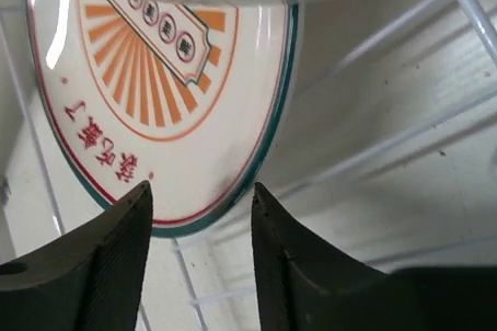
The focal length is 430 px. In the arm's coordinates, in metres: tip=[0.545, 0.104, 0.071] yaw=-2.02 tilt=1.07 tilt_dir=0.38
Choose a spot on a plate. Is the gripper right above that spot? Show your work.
Plate: at (164, 94)
Spot straight below the gripper: (312, 165)
Error right in the picture ≈ -0.040 m
Error up in the picture ≈ 0.028 m
Picture right, in the arm's axes = (cos(yaw), sin(yaw)) = (cos(-2.02), sin(-2.02)) = (-0.434, -0.901)
Picture up, in the arm's axes = (-sin(yaw), cos(yaw)) = (0.901, -0.434)
Move = error right * picture right + error up * picture up = -0.040 * (-0.434, -0.901) + 0.028 * (0.901, -0.434) = (0.043, 0.024) m
Target = tip + move = (0.545, 0.104) + (0.043, 0.024) = (0.588, 0.128) m
Length of the move = sqrt(0.043^2 + 0.024^2) = 0.049 m
Lined up (within 0.02 m)? 0.049 >= 0.02, so no
